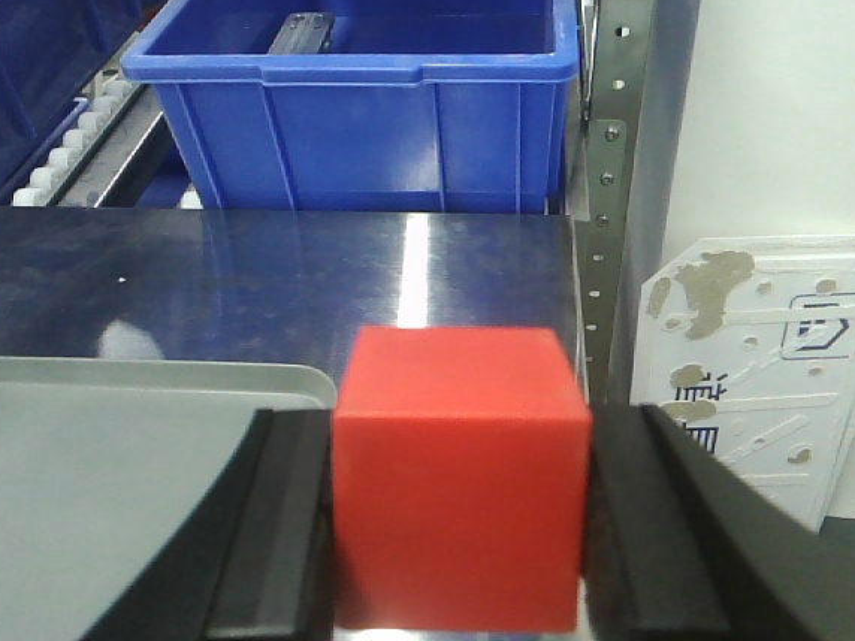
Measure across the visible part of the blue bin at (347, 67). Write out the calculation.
Actual size ≈ 34.1 cm
Edge pixels: (124, 67), (576, 67)
Size in pixels = 576 - 124 = 452 px
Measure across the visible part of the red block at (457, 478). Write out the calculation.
Actual size ≈ 3.4 cm
Edge pixels: (334, 476), (587, 481)
Size in pixels = sqrt((587 - 334)^2 + (481 - 476)^2) = 253 px
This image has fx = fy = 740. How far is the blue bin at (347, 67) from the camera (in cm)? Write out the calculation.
Depth = focal length * actual size / size in pixels = 740 * 34.1 / 452 = 55.8 cm
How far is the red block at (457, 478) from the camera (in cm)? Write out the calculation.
Depth = focal length * actual size / size in pixels = 740 * 3.4 / 253 = 9.9 cm
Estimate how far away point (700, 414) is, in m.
1.004
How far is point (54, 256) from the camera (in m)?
0.600
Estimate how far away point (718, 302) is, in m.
0.910
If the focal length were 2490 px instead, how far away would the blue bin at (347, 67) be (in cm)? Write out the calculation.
Depth = focal length * actual size / size in pixels = 2490 * 34.1 / 452 = 187.9 cm
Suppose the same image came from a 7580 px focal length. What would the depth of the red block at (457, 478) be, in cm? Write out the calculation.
Depth = focal length * actual size / size in pixels = 7580 * 3.4 / 253 = 101.9 cm
